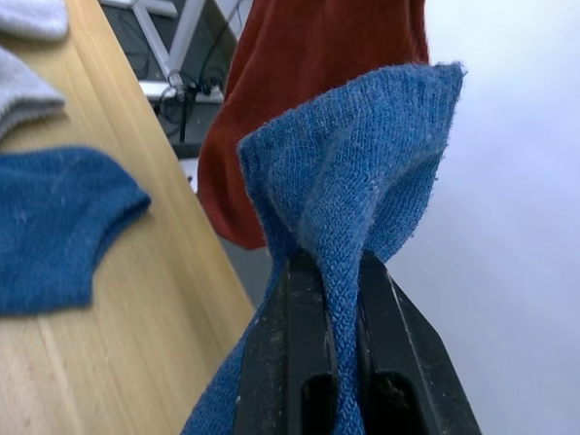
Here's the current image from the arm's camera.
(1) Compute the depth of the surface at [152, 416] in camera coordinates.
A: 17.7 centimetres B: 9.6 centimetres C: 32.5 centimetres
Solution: A: 17.7 centimetres
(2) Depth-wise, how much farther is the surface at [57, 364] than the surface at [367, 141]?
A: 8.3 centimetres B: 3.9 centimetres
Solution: A: 8.3 centimetres
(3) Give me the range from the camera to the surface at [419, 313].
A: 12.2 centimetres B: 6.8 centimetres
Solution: B: 6.8 centimetres
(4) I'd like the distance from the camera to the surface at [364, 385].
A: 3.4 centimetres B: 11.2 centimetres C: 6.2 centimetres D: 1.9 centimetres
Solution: C: 6.2 centimetres
